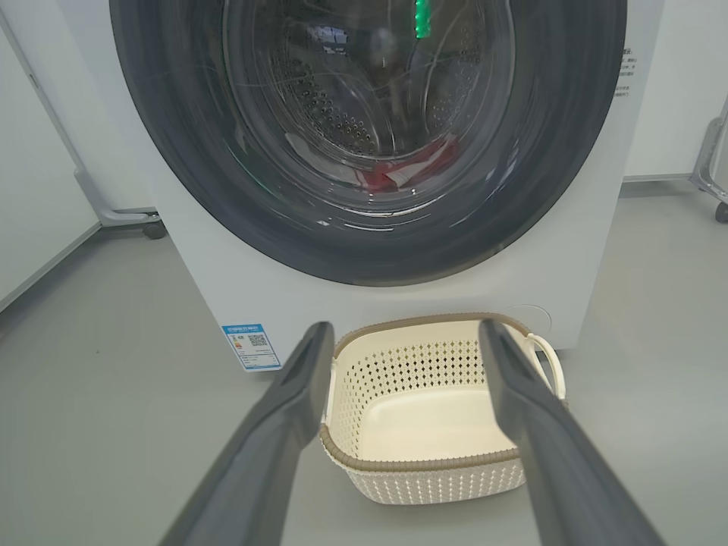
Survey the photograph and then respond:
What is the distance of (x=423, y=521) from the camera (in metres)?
0.436

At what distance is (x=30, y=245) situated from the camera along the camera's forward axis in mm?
952

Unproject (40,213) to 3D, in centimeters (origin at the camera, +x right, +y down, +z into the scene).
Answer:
(-80.4, -14.9, 96.8)

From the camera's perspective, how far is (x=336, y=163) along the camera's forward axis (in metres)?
0.475

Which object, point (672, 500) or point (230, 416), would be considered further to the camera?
point (230, 416)

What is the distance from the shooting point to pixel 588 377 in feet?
1.801

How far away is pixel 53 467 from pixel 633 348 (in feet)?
3.071

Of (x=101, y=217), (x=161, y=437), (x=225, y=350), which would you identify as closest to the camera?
(x=161, y=437)

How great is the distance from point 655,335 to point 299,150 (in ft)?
2.127

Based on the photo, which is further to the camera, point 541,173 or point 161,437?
point 161,437

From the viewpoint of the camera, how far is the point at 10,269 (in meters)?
0.909

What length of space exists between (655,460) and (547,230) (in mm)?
327

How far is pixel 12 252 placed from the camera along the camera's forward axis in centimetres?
91.3

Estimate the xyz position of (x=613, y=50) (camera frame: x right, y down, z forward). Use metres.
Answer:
(0.216, -0.194, 0.292)

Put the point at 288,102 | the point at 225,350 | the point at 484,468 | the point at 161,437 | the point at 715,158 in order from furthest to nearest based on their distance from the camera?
1. the point at 715,158
2. the point at 225,350
3. the point at 161,437
4. the point at 288,102
5. the point at 484,468

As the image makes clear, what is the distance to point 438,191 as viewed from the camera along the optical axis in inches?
17.06

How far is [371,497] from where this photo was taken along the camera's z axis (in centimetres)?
40.0

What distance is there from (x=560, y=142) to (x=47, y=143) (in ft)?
3.893

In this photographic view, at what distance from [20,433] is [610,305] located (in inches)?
42.00

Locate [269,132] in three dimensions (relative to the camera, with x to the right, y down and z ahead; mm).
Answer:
(-104, -156, 419)

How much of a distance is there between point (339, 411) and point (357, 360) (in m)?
0.079

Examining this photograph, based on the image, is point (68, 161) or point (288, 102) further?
point (68, 161)

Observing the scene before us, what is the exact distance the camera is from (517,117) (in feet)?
1.197
